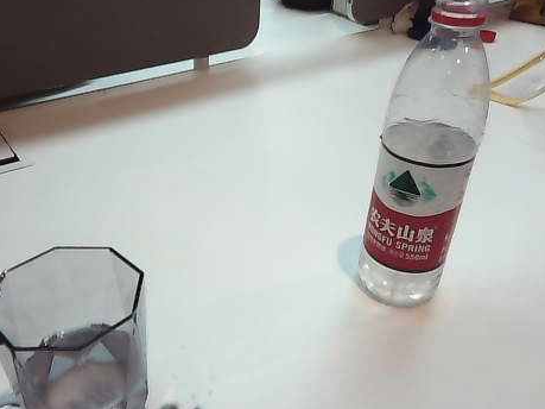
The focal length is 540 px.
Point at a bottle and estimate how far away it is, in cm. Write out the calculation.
Position in the image: (437, 109)
Edge pixels: (382, 131), (474, 156)
Apparent size = √((474 − 382)² + (156 − 131)²) = 95 px
Physical size ≈ 6.1 cm
Distance from the camera = focal length × physical size ÷ apparent size = 540 × 6.1 ÷ 95 = 34.7 cm
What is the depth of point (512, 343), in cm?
39.8
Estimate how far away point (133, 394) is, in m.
0.308
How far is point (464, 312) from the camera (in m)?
0.424
